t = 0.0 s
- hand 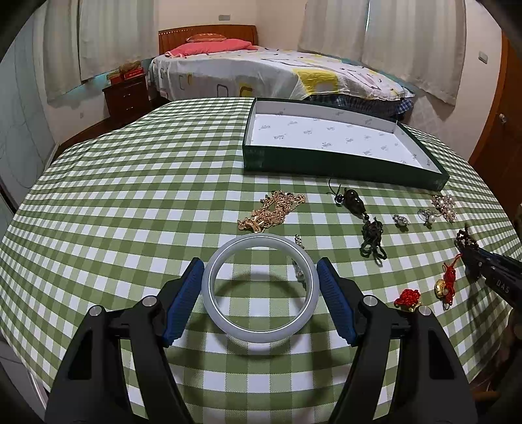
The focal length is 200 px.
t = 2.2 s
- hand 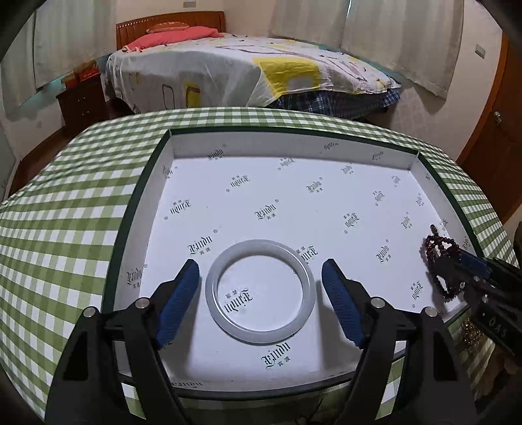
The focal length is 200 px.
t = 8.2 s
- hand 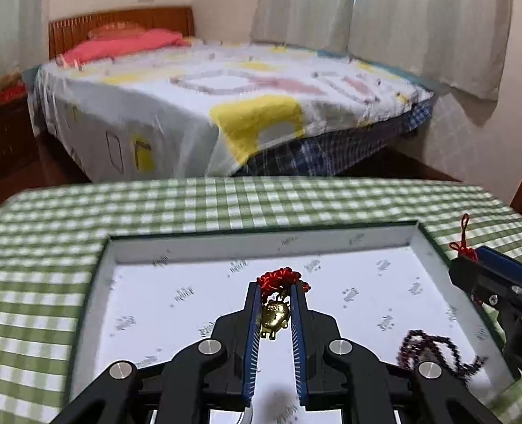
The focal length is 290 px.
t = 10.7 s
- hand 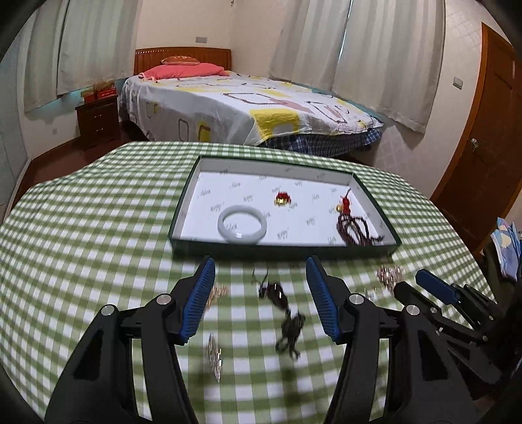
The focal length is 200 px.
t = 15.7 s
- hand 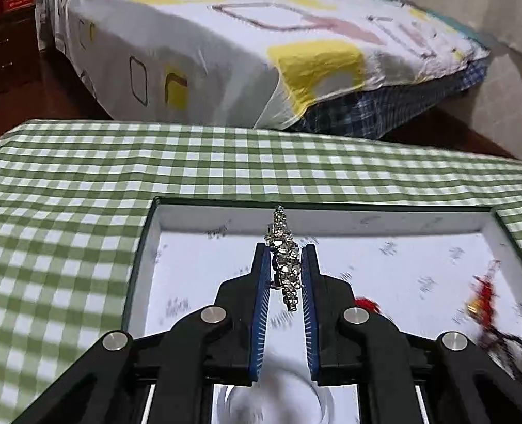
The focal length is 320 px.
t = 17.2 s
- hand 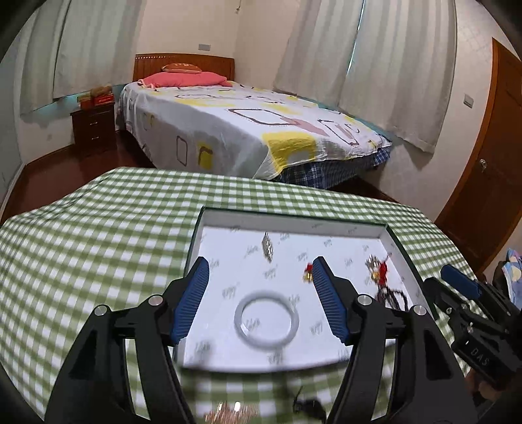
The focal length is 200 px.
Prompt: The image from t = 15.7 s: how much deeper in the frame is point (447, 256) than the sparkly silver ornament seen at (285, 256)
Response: 12.8 centimeters

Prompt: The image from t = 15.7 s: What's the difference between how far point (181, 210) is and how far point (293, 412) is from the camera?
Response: 7.7 centimeters

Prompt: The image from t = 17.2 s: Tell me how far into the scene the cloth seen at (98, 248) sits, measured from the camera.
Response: 21.0 centimeters

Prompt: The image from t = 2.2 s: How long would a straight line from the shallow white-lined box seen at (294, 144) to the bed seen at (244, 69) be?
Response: 24.9 centimeters

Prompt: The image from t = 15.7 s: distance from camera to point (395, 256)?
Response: 26.0 centimeters

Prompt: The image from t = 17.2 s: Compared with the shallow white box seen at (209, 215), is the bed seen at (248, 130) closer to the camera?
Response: no

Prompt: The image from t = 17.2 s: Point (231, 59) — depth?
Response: 216.0 centimeters

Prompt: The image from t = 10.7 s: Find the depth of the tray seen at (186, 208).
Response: 27.9 centimeters

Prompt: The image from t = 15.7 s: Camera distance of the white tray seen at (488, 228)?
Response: 27.5 centimeters

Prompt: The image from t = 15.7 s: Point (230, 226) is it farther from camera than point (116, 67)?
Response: no

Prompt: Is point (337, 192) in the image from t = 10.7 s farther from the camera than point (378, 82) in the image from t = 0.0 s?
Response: no

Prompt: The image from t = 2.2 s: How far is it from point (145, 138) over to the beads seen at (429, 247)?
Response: 38.9 centimeters

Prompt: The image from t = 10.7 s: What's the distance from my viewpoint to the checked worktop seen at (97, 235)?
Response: 22.0 centimeters

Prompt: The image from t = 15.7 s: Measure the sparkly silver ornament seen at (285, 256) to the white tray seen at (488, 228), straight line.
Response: 26.9 centimeters

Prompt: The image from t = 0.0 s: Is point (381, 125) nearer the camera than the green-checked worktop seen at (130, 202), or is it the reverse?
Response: the green-checked worktop seen at (130, 202)

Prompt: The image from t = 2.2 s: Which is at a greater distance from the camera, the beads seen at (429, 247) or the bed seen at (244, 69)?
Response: the bed

